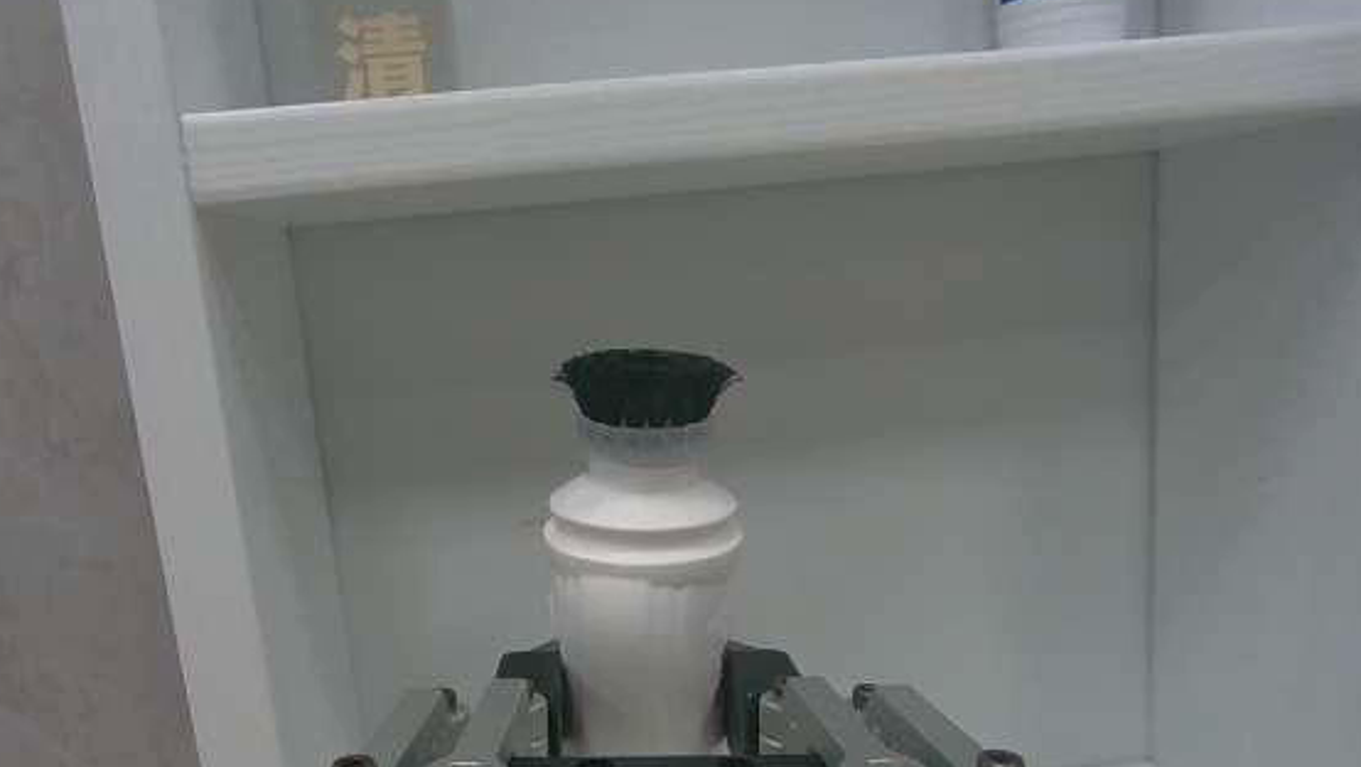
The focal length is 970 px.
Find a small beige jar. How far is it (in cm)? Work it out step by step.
Location: (382, 47)
Edge pixels: (306, 17), (448, 6)
Size in the image = sqrt((448 - 306)^2 + (17 - 6)^2) = 142 px
Real size ≈ 3.1 cm
Distance = focal length * real size / size in the image = 970 * 3.1 / 142 = 21.2 cm
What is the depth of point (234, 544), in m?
0.188
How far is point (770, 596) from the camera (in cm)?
28.8
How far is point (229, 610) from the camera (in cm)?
18.9
